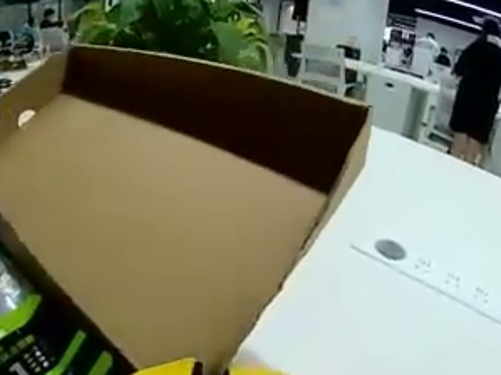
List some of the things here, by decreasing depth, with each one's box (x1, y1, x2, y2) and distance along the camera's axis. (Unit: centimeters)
- white office chair: [297, 42, 345, 97]; 299.3 cm
- white office chair: [427, 70, 459, 147]; 230.8 cm

